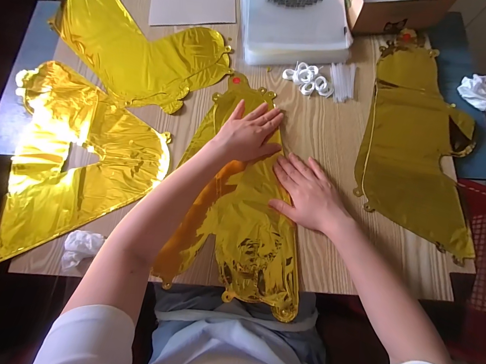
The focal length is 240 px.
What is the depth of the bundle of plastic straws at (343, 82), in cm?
47.7
